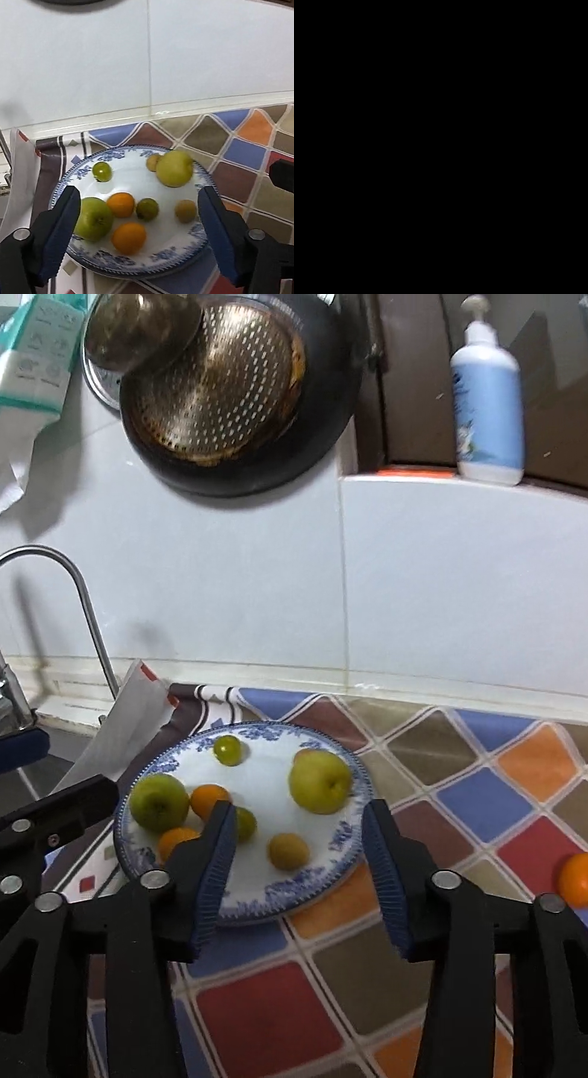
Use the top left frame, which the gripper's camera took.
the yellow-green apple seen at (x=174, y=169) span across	2.0 inches.
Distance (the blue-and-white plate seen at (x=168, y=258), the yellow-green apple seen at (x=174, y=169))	4.5 inches.
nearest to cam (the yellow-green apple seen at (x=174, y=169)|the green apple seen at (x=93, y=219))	The green apple.
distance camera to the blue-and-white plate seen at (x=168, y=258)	8.3 inches.
